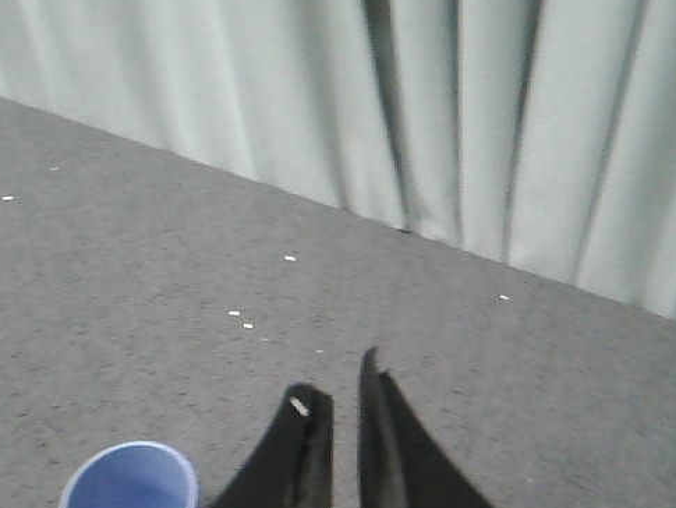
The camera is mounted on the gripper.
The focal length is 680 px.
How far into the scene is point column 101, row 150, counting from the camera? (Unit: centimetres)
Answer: 88.7 cm.
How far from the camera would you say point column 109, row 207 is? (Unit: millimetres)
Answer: 796 mm.
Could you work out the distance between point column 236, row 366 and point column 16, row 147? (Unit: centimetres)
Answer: 48.4 cm.
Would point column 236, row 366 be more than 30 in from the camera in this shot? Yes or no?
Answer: No.
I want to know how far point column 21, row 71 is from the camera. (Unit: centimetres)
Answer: 92.4 cm.
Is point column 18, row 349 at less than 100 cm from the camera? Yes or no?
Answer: Yes.
